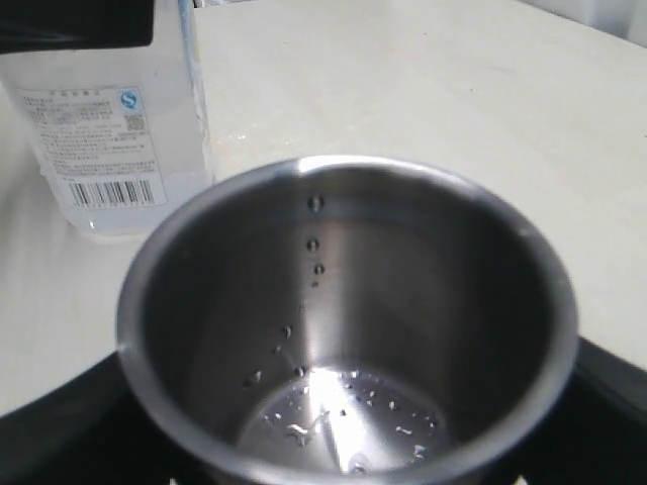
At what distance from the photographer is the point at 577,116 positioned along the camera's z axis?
34.5 centimetres

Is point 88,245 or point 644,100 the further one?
point 644,100

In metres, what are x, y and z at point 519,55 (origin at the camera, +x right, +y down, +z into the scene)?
(0.168, -0.141, 0.430)

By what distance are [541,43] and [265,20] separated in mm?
266

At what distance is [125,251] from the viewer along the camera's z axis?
258 mm

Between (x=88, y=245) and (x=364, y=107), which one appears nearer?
(x=88, y=245)

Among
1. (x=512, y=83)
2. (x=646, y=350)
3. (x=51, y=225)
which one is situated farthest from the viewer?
(x=512, y=83)

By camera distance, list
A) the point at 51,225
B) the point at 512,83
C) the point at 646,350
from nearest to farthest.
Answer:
the point at 646,350 → the point at 51,225 → the point at 512,83

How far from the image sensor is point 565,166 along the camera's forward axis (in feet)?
0.980

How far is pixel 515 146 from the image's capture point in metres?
0.318

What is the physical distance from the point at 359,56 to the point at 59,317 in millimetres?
319

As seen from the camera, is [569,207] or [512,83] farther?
[512,83]

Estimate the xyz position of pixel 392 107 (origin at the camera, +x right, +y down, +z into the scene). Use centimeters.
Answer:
(5.1, -8.1, 36.0)

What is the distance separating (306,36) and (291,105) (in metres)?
0.140

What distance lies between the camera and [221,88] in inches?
15.53

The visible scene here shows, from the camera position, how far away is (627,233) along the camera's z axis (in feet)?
0.824

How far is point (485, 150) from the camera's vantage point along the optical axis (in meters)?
0.315

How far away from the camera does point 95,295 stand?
234mm

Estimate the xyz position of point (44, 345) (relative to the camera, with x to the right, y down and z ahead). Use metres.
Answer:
(-0.117, 0.053, 0.213)

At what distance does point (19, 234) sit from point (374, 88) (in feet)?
0.844

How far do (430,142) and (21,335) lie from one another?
0.809 ft

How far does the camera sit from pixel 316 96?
380mm

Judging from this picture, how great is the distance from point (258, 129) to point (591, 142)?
21.7 cm
